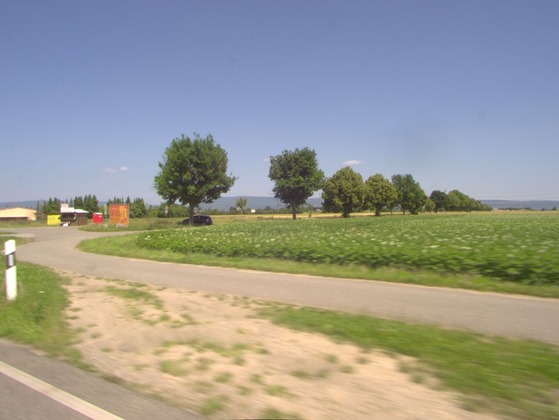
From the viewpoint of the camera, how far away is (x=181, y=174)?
136ft

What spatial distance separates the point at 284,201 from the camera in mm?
63336

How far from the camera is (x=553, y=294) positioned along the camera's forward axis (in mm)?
6863

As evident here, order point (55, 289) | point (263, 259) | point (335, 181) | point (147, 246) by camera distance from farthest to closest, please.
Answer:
point (335, 181) > point (147, 246) > point (263, 259) > point (55, 289)

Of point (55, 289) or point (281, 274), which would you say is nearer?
point (55, 289)

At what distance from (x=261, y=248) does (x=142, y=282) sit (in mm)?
5291

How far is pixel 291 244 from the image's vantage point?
12.6 m

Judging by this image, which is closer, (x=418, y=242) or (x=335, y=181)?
(x=418, y=242)

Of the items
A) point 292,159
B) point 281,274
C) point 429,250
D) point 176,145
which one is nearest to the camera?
point 281,274

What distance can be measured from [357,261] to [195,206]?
3959cm

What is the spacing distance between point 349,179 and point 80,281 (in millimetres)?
70689

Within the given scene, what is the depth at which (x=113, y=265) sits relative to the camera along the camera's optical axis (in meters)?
11.1

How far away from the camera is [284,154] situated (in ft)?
207

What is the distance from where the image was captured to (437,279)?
8.14 metres

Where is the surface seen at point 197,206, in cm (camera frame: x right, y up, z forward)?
(-1150, 47, 4728)

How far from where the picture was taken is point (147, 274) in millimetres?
9319

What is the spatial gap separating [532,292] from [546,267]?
216cm

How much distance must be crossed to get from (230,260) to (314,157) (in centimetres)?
4943

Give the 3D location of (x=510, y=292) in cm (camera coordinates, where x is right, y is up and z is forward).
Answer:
(469, -162, 718)

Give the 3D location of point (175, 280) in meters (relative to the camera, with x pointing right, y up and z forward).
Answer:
(-2.59, -1.67, 8.37)

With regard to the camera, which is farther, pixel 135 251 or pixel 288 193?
pixel 288 193

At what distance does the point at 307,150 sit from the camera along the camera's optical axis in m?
60.9

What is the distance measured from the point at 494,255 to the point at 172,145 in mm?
42894
